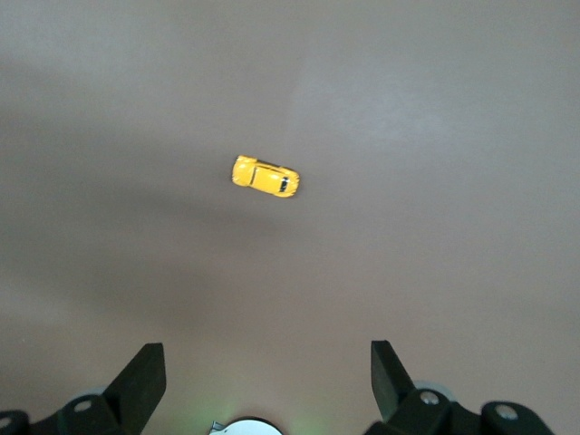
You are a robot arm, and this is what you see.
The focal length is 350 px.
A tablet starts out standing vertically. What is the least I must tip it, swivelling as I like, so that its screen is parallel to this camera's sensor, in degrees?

about 75 degrees

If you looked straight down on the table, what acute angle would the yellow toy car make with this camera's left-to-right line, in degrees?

about 16 degrees

